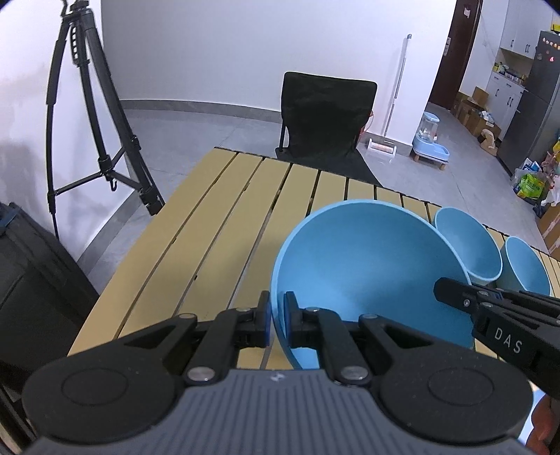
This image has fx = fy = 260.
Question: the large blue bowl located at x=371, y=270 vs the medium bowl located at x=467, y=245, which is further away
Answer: medium bowl

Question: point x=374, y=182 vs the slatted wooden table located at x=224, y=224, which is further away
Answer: point x=374, y=182

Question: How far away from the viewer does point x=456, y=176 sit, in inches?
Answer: 63.8

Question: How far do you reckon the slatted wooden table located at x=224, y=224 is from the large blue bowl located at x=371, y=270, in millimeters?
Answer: 255

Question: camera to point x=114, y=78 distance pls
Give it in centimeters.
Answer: 164.9

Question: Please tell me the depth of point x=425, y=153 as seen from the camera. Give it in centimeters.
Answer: 155.8

